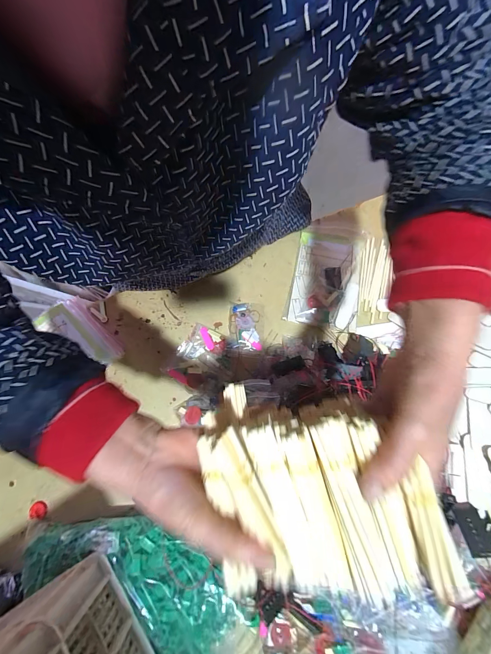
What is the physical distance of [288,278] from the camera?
61.4cm

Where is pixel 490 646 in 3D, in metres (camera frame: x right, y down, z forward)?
(0.348, 0.454, 0.402)

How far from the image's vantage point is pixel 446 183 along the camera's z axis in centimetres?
23.4

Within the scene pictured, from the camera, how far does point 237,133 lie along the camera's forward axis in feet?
0.635

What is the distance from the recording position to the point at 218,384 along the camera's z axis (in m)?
0.545

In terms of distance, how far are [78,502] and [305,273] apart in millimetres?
618

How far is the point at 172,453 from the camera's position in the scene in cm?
22.9

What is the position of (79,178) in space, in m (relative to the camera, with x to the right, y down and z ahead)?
(-0.090, -0.080, 0.153)

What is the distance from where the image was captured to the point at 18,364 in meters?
0.221

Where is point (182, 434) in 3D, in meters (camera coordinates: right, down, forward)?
(-0.054, 0.093, 0.245)

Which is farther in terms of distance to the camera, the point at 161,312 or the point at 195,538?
the point at 161,312

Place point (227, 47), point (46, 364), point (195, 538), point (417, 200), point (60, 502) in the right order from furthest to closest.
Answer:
point (60, 502)
point (417, 200)
point (46, 364)
point (195, 538)
point (227, 47)

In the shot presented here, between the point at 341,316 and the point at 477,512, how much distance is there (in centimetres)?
38.1

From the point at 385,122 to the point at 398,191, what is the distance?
0.196 ft

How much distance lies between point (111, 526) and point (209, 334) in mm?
362

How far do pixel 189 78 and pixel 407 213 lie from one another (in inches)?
8.58

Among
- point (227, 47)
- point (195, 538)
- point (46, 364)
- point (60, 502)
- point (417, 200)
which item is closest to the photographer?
point (227, 47)

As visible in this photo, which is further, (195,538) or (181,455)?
(181,455)

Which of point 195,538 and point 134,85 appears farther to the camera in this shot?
point 195,538

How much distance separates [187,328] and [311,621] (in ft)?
1.770

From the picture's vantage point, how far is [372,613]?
1.407 feet

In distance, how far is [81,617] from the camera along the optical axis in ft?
1.116

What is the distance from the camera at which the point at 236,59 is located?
5.40 inches
